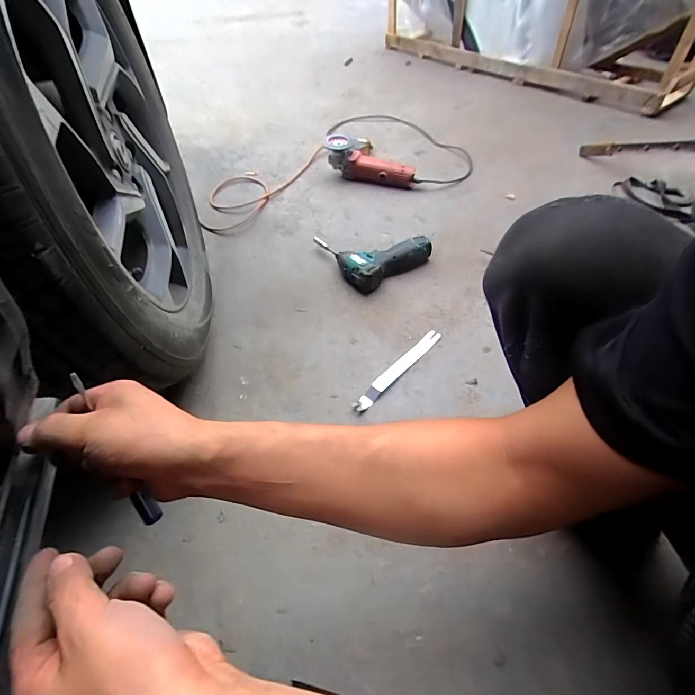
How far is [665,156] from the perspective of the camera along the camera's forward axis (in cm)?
115.8

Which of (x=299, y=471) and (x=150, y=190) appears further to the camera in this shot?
(x=150, y=190)

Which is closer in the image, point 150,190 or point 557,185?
point 150,190

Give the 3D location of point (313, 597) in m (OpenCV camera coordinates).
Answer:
(-0.044, 0.322, 0.504)

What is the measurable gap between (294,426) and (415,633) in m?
0.381

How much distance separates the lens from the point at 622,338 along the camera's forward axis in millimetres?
234

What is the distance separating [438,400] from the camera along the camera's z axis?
68.4 cm

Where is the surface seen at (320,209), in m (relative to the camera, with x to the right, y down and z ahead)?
(-0.076, -0.385, 1.070)

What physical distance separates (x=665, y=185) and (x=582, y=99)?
673 millimetres

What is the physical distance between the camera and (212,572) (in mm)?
516

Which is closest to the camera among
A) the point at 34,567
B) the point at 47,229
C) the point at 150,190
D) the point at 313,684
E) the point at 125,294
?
the point at 34,567

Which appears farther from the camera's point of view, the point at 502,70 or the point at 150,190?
the point at 502,70

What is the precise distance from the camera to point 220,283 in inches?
34.80

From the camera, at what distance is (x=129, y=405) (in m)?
0.253

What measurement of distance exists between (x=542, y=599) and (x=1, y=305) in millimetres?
630

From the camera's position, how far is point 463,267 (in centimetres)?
90.4

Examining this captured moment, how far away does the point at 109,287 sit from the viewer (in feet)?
1.234

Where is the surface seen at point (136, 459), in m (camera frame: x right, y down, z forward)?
(-0.130, 0.069, 0.236)

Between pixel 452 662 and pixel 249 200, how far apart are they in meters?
1.102

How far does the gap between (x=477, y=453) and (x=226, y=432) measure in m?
0.174

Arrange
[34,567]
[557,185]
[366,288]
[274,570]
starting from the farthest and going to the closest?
1. [557,185]
2. [366,288]
3. [274,570]
4. [34,567]

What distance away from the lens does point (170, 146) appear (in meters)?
0.792

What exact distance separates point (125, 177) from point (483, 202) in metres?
0.890
